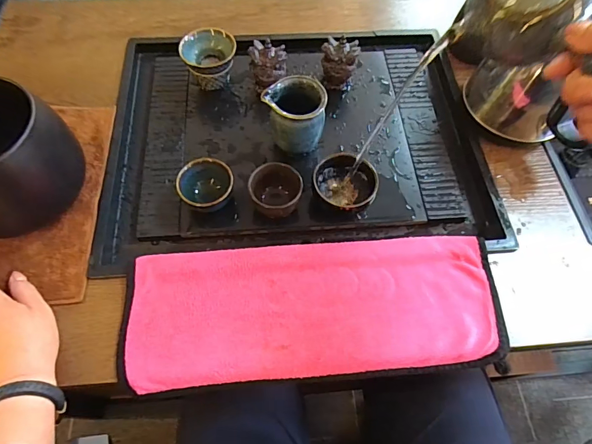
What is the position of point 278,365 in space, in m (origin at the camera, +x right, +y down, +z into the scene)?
(-0.018, 0.140, 0.382)

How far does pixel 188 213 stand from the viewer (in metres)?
0.47

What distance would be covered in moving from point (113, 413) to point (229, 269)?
1.943 feet

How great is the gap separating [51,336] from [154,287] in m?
0.10

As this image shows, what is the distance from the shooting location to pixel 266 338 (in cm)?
39.3

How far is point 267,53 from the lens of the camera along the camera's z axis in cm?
51.2

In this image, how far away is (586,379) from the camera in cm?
89.4

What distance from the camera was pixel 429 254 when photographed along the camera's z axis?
17.24 inches

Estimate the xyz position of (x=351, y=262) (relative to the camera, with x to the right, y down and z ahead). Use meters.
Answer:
(0.061, 0.045, 0.433)

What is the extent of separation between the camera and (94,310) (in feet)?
1.32

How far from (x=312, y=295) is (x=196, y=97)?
13.18 inches

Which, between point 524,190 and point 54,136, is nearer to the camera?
point 54,136

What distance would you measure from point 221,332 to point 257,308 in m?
0.04

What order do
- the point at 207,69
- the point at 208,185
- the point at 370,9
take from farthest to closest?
the point at 370,9, the point at 207,69, the point at 208,185

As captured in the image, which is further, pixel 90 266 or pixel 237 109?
pixel 237 109

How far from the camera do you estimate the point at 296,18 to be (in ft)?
2.11

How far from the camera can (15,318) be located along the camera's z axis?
0.36m

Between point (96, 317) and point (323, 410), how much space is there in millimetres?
611

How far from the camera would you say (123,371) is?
0.37 meters

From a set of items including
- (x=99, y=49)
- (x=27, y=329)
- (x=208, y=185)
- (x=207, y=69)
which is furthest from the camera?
(x=99, y=49)

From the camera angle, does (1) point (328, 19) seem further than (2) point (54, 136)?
Yes

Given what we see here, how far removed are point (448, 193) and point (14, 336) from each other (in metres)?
0.48

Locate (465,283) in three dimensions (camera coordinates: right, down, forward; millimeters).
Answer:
(185, 67, 426)
